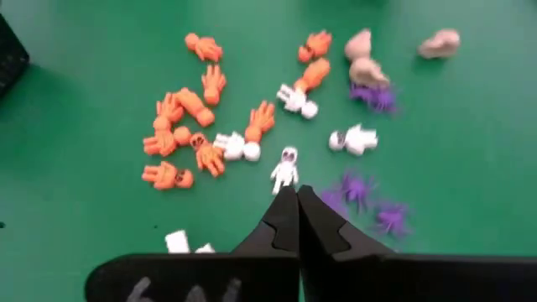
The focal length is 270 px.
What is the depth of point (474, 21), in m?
0.267
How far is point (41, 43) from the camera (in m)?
0.259
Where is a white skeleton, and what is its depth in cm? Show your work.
Location: (285, 169)
Edges: (272, 170), (297, 169)
Span in pixels = √((297 - 272)² + (170 - 169)²) = 25 px
True span ≈ 1.7 cm
Distance = focal length · true span / span in pixels = 270 · 1.7 / 25 = 18.4 cm
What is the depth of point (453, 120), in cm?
21.4
